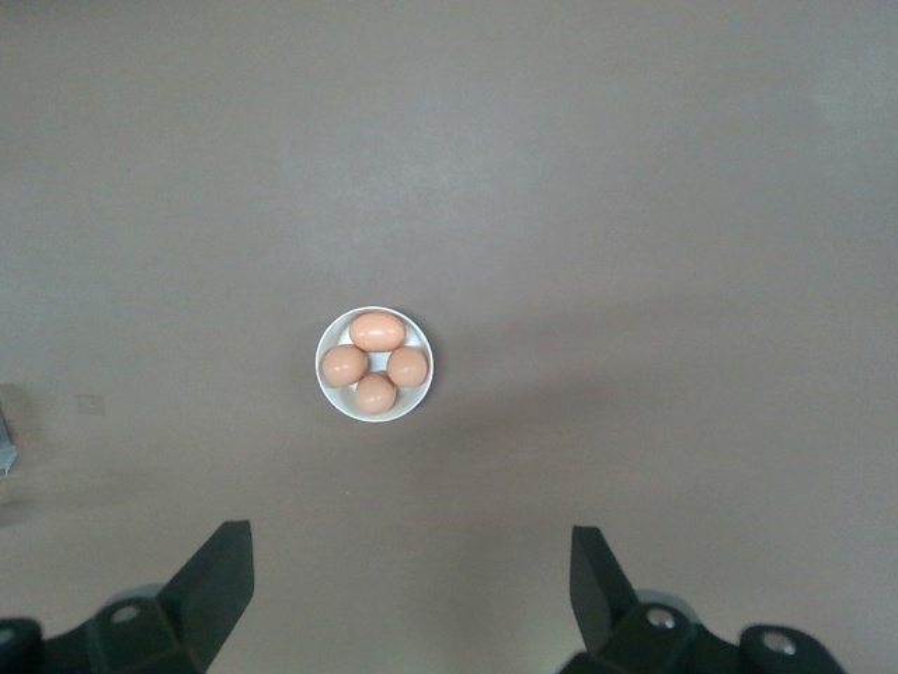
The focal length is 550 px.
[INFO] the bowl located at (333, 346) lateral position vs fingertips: 11.1 centimetres to the left
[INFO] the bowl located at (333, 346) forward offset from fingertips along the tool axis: 41.2 centimetres
